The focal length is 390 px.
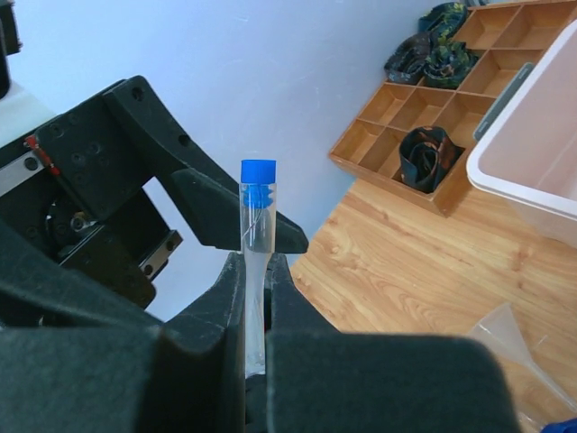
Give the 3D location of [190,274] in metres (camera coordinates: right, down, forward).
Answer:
(-0.175, 0.104, 0.689)

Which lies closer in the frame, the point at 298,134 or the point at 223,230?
the point at 223,230

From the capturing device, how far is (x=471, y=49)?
619 millimetres

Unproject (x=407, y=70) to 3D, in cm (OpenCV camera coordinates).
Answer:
(21.6, -26.6, 71.0)

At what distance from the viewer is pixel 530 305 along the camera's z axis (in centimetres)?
42.4

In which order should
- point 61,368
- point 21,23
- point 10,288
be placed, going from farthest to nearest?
point 21,23 → point 10,288 → point 61,368

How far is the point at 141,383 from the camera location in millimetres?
33

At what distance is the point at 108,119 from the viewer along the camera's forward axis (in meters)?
0.187

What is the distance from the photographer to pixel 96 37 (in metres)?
0.494

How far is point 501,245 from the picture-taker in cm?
47.8

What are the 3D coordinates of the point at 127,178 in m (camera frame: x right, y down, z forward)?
(-0.081, -0.019, 0.193)

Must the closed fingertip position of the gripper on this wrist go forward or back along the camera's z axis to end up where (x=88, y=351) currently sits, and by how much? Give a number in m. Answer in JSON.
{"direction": "back", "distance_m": 0.117}

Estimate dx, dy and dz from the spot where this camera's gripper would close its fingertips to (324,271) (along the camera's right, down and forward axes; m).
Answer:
(0.070, 0.073, 0.508)

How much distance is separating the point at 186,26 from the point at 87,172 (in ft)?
1.457

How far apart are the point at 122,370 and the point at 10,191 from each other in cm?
16.0

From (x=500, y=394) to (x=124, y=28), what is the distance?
593 mm

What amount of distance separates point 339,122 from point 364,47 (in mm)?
137

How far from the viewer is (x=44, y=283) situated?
0.132 meters

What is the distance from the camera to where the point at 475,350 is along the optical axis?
34 millimetres

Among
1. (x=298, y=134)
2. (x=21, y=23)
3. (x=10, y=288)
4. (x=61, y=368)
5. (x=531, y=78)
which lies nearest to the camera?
(x=61, y=368)

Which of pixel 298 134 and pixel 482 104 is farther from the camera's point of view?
pixel 298 134

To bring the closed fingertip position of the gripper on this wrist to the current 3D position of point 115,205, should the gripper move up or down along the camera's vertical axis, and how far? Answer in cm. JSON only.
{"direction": "up", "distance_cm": 2.4}

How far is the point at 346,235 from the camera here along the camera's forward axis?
0.662m

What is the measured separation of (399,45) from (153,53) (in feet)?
1.470

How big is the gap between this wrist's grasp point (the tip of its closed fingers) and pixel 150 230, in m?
0.094

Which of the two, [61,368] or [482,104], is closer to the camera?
[61,368]

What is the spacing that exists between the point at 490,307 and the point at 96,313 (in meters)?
0.441
